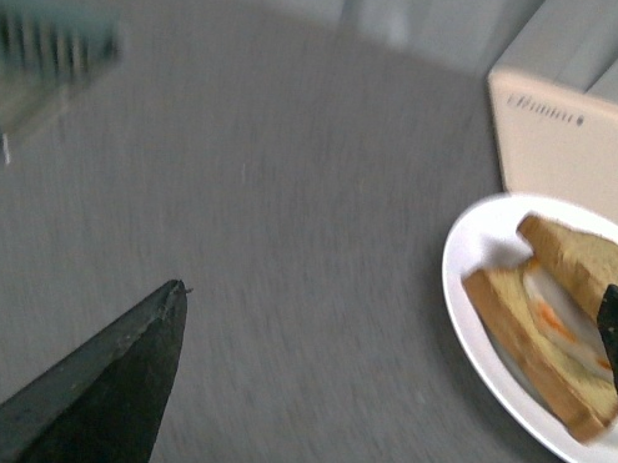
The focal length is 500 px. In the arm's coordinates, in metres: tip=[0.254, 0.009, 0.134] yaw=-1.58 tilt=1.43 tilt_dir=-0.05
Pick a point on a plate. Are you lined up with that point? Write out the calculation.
Plate: at (460, 288)
Spot straight below the gripper: below the image
Gap right in the image ≈ 0.110 m
Gap up in the image ≈ 0.156 m
Image right, in the arm's axes = (cos(yaw), sin(yaw)) = (cos(-1.58), sin(-1.58)) = (-0.009, -1.000)
Image up, in the arm's axes = (-sin(yaw), cos(yaw)) = (1.000, -0.009)
Move = gap right × image right + gap up × image up = 0.110 × (-0.009, -1.000) + 0.156 × (1.000, -0.009) = (0.155, -0.111) m
New position = tip + move = (0.254, 0.009) + (0.155, -0.111) = (0.409, -0.102) m
Distance to move = √(0.155² + (-0.111)²) = 0.191 m
Lined up (within 0.02 m)? 0.191 ≥ 0.02, so no
